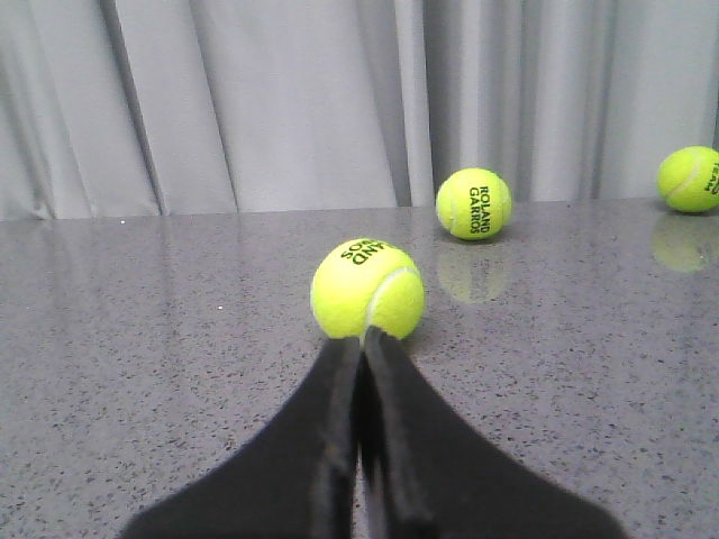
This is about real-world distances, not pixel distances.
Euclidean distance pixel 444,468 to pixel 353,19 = 59.3 cm
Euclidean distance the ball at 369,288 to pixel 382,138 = 36.7 cm
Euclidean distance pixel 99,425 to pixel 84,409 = 2.1 cm
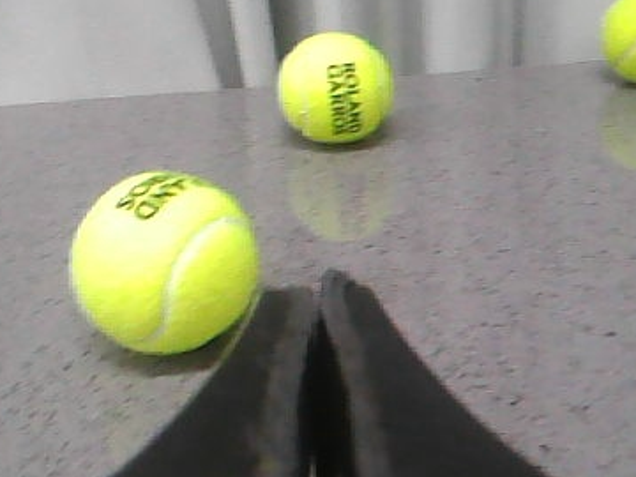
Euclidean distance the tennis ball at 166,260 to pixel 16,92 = 39.7 cm
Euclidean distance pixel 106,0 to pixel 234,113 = 12.7 cm
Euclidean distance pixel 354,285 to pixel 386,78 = 39.2 cm
